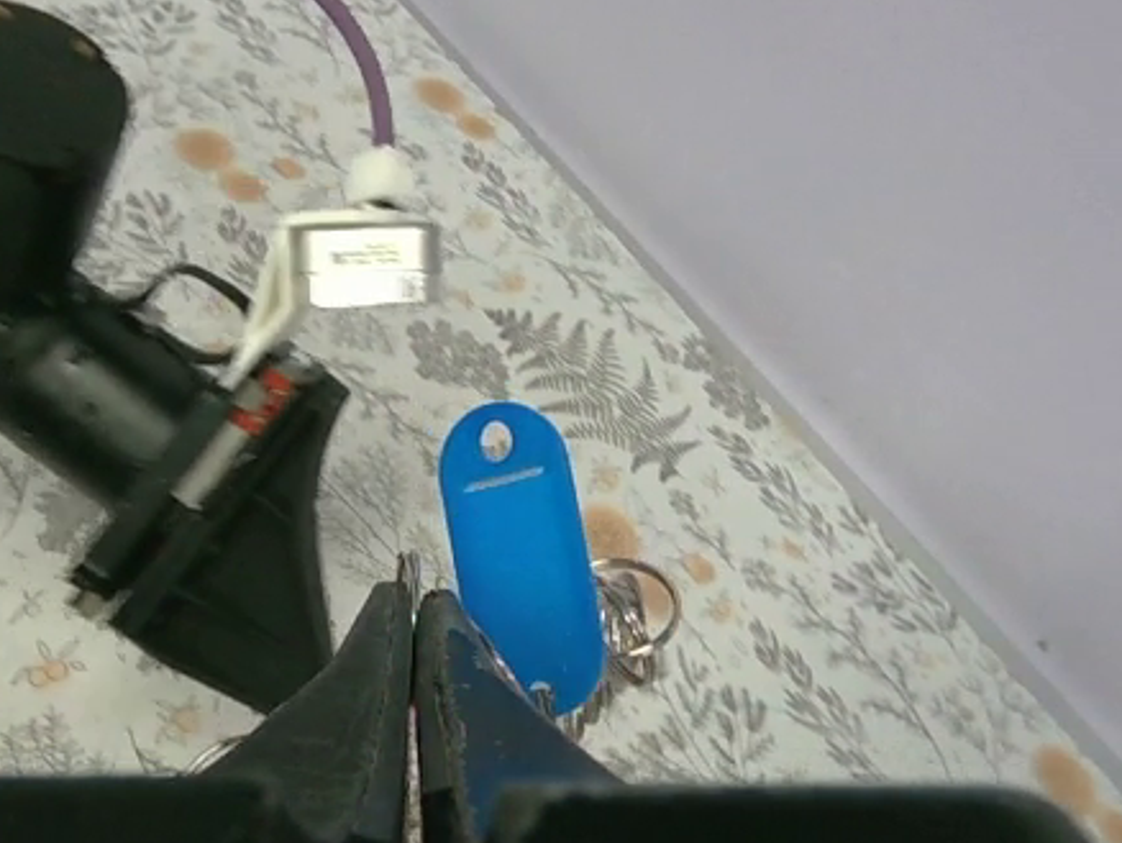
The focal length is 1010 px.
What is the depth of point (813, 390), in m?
0.669
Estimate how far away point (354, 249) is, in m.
0.290
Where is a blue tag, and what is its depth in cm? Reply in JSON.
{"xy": [505, 465], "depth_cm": 14.9}
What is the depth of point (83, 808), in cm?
3.4
